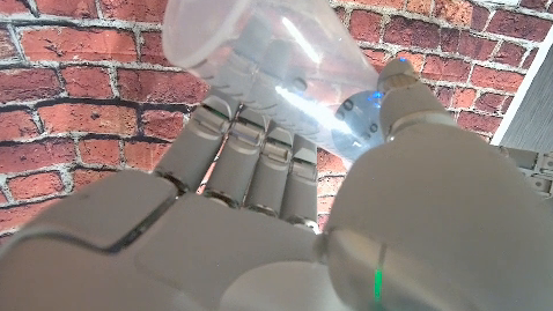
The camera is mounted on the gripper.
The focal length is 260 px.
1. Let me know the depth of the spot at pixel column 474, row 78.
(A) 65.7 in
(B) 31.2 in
(B)
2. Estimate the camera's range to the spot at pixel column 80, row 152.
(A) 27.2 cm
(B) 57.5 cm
(B)
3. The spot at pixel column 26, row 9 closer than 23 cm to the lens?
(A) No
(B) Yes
(A)
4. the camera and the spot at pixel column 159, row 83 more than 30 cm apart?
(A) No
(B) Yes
(B)
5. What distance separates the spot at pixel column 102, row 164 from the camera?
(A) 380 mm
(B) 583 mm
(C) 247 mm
(B)
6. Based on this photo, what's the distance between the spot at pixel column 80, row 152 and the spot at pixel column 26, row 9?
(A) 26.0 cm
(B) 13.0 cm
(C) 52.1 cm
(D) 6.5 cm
(A)
